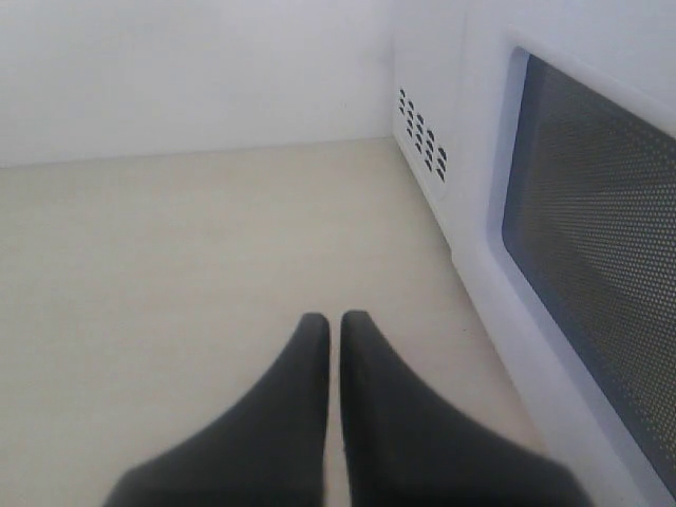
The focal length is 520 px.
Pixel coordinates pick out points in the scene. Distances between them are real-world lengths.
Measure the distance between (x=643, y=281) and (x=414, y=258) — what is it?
26.0 centimetres

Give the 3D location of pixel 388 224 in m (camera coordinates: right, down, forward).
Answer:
(0.051, -0.006, 0.510)

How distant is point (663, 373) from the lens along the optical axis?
0.198 m

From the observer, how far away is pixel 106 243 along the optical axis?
1.642ft

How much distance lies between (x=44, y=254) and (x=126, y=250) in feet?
0.248

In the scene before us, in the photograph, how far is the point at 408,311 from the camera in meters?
0.402

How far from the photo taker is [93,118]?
0.617m

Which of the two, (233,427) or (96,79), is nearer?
(233,427)

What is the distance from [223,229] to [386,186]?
18.5 centimetres

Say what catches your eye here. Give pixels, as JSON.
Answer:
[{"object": "mesh window", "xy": [602, 275]}]

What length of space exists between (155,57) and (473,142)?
0.396 m

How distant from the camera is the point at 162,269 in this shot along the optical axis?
0.461 meters

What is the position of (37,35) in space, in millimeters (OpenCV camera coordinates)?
(-317, -207, 558)

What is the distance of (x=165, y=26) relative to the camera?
568 millimetres

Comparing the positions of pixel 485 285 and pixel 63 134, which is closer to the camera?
pixel 485 285

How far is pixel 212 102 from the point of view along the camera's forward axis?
62.2cm

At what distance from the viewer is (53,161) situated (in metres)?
0.643

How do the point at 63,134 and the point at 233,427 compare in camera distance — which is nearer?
the point at 233,427
